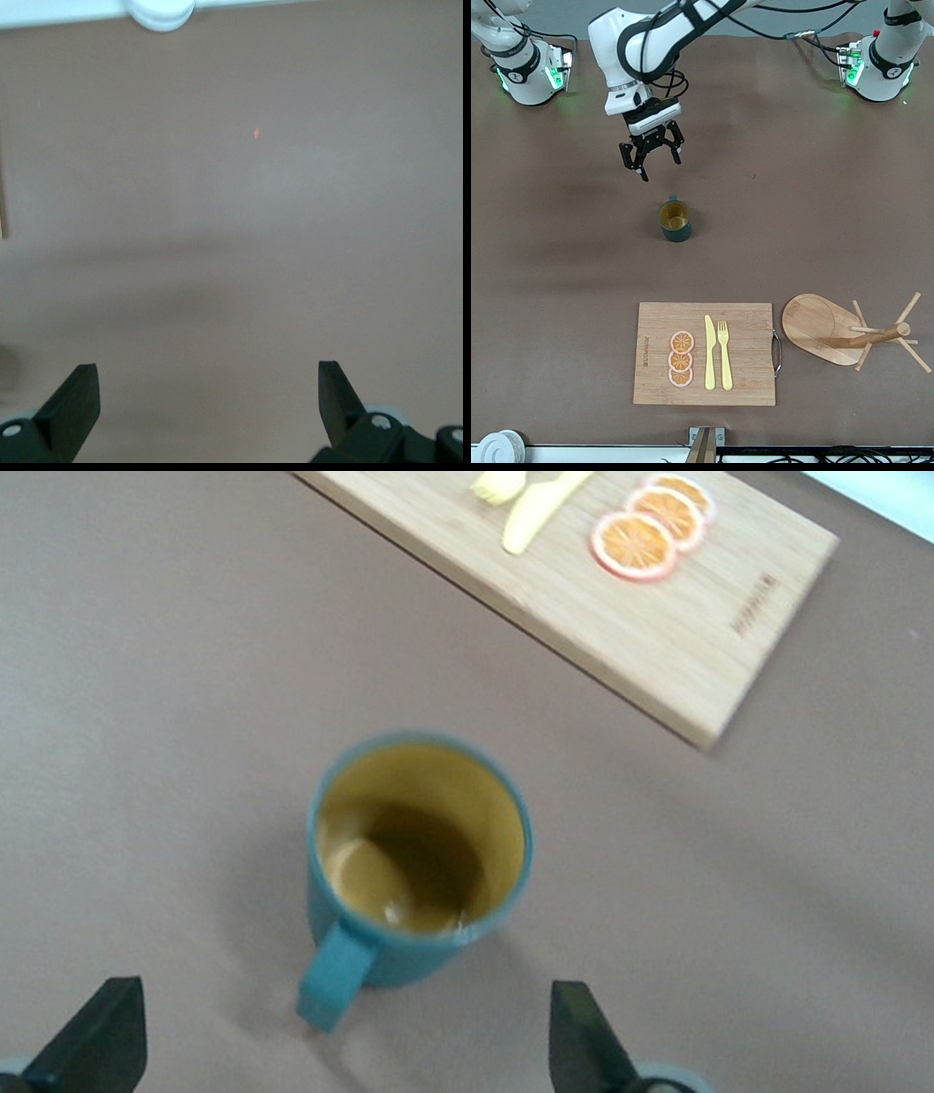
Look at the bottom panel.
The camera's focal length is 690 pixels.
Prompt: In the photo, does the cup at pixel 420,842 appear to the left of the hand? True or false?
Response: false

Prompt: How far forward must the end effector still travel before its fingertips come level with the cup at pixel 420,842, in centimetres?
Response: Roughly 18 cm ahead of the tips.

